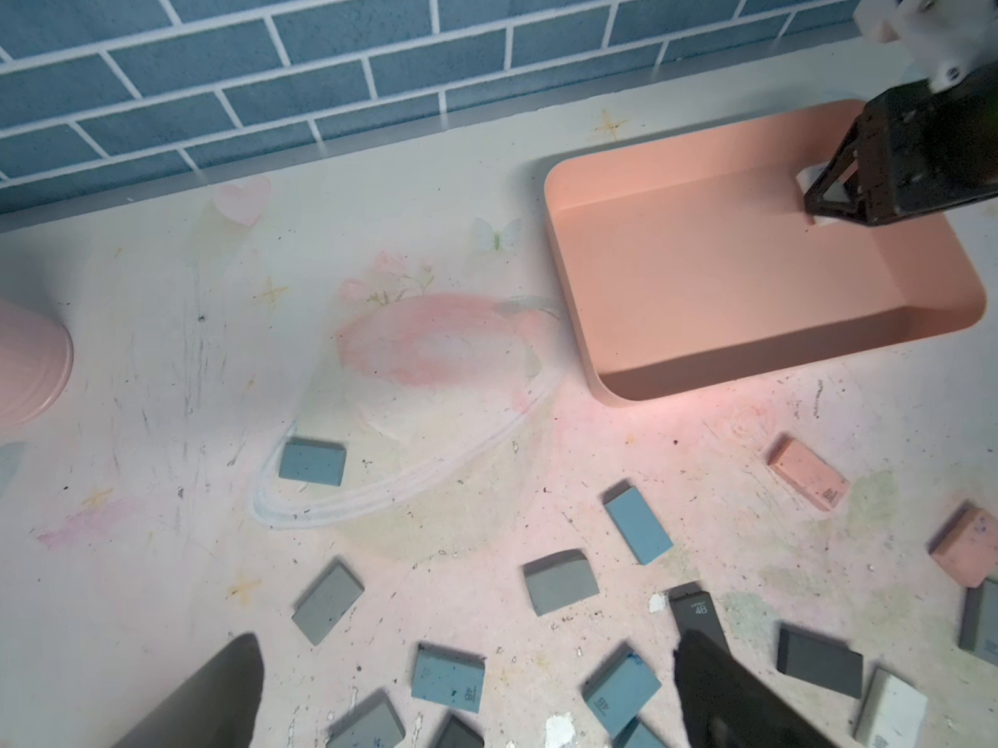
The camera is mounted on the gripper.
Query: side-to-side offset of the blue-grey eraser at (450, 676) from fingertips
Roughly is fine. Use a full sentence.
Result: Measured left/right from the fingertips, the blue-grey eraser at (450, 676) sits 1 centimetre to the left.
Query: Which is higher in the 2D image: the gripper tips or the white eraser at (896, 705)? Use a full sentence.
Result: The gripper tips are higher in the 2D image.
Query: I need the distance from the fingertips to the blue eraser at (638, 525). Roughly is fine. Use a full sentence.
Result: The gap between the jaw tips and the blue eraser at (638, 525) is about 23 centimetres.
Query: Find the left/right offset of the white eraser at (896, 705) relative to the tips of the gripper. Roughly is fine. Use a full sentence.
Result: Relative to the jaws, the side-to-side position of the white eraser at (896, 705) is 27 centimetres to the right.
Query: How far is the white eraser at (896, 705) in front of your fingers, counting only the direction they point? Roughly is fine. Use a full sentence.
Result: Measured along the approach axis, the fingertips are short of the white eraser at (896, 705) by 9 centimetres.
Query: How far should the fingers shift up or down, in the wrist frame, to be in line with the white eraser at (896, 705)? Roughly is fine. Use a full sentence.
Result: In the gripper's frame, the white eraser at (896, 705) sits relative to its pointing line, up or down, at 19 centimetres down.
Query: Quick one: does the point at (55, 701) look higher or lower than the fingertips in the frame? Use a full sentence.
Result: In the frame, the point at (55, 701) appears lower than the fingertips.
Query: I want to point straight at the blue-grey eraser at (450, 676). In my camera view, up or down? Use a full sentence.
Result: For the fingers to point right at the blue-grey eraser at (450, 676), the wrist-cam view says move down.
